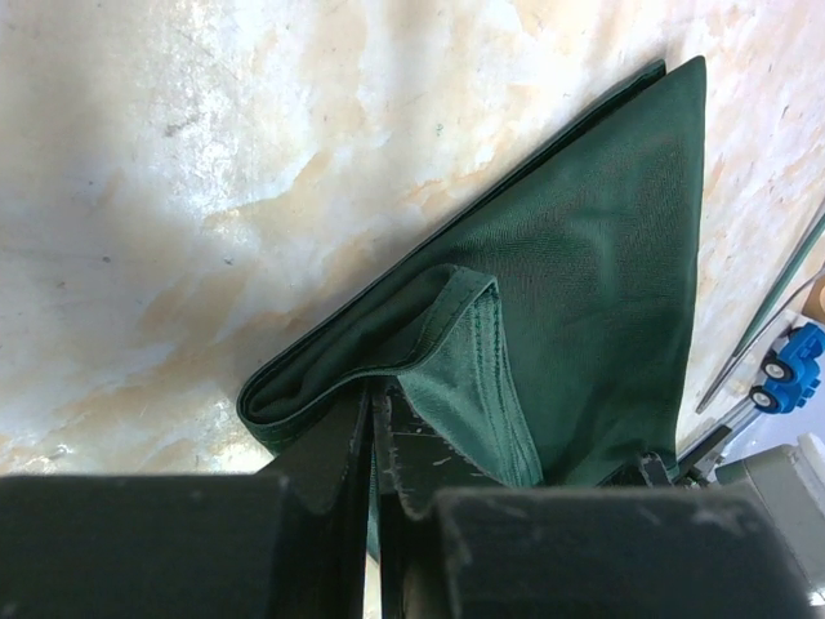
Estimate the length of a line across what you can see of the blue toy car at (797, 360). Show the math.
Real size ≈ 9.4 cm
Opposite edges: (766, 411), (818, 328)
Size in pixels = √((818 - 766)² + (411 - 328)²) = 98 px
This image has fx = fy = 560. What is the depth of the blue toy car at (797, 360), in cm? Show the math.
Depth = focal length · real size / size in pixels = 560 · 9.4 / 98 = 53.7 cm
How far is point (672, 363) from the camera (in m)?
0.270
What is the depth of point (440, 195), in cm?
14.1
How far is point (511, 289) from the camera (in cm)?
17.6
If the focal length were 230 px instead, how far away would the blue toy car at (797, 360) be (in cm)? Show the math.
Depth = focal length · real size / size in pixels = 230 · 9.4 / 98 = 22.1 cm
